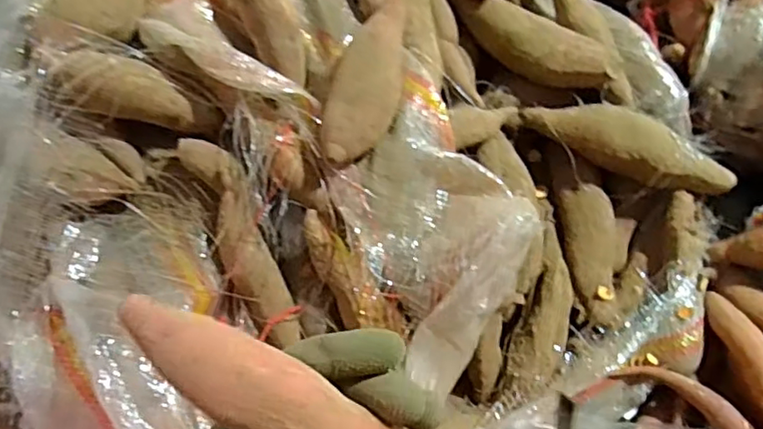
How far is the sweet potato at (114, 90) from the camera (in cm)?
45.7
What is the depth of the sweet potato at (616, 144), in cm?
56.2
